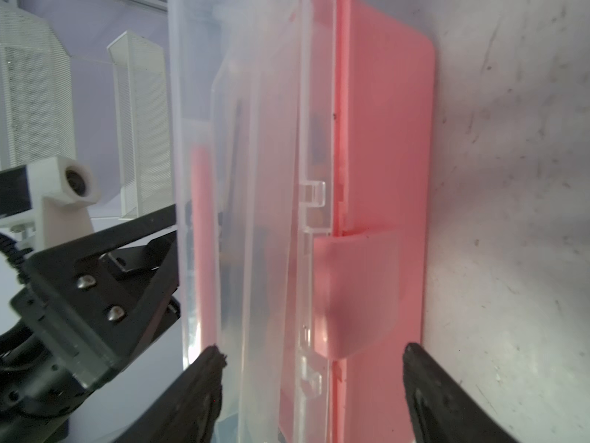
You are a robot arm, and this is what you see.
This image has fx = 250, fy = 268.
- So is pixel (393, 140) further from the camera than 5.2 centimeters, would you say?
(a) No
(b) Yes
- b
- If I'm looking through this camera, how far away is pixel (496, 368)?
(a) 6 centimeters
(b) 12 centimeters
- b
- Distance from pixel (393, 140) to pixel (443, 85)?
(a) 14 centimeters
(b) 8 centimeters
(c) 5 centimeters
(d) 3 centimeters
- c
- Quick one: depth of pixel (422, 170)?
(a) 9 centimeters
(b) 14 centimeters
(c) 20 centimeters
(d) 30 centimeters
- b
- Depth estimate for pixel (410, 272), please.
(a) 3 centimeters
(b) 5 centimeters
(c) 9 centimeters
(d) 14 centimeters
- d
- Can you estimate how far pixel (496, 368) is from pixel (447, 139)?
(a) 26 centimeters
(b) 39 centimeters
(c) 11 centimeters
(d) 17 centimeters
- c
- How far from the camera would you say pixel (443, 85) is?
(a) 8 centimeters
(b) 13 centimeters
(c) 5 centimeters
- b
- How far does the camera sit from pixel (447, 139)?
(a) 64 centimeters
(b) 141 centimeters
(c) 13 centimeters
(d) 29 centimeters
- c
